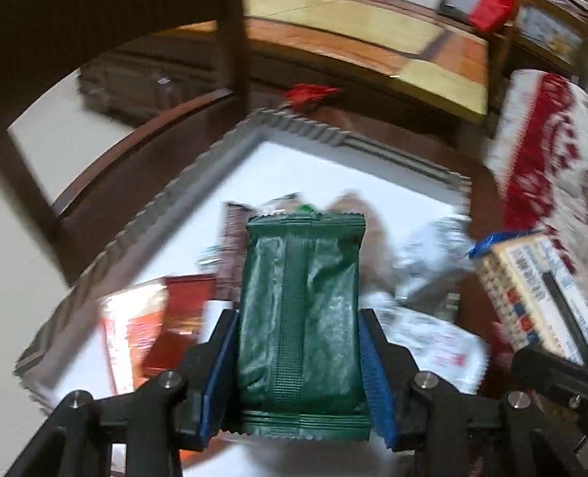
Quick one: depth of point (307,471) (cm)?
14.9 centimetres.
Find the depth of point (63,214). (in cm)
26.0 centimetres.
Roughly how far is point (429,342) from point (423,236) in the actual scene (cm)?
8.1 centimetres.
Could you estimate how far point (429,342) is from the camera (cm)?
15.0 centimetres.
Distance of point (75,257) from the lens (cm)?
23.6 centimetres.
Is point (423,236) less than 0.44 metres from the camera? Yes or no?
Yes.
